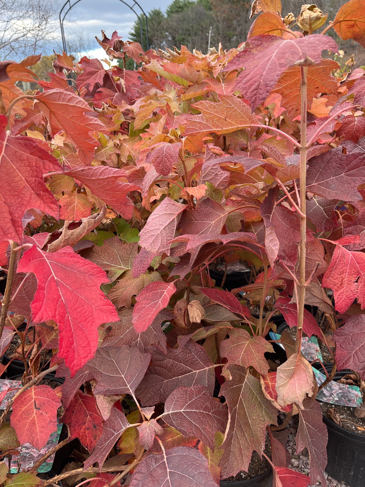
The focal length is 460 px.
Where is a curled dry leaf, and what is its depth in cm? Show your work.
Position in the image: (294, 380)
Edge pixels: (289, 403), (299, 353)
Size in the image = √((299 - 289)² + (403 - 353)²) = 51 px
Physical size ≈ 8.4 cm
Depth = focal length × physical size / size in the image = 460 × 8.4 / 51 = 75.8 cm
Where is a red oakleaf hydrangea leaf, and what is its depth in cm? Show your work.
Position in the image: (69, 301)
Edge pixels: (35, 245), (91, 356)
Size in the image = √((91 - 35)² + (356 - 245)²) = 124 px
Physical size ≈ 17.9 cm
Depth = focal length × physical size / size in the image = 460 × 17.9 / 124 = 66.4 cm
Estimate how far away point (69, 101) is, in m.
0.73
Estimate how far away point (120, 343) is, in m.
0.92
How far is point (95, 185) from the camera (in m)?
0.81
